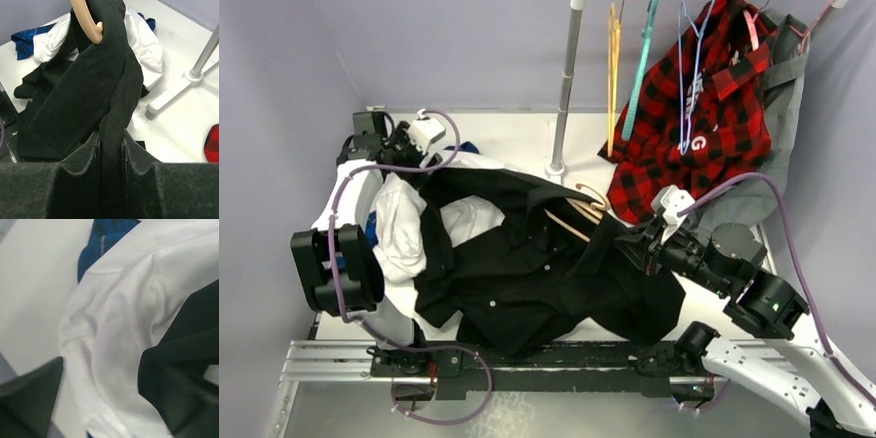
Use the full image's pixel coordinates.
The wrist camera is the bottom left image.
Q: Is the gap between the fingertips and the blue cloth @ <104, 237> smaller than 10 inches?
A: Yes
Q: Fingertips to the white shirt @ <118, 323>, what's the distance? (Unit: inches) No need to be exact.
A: 2 inches
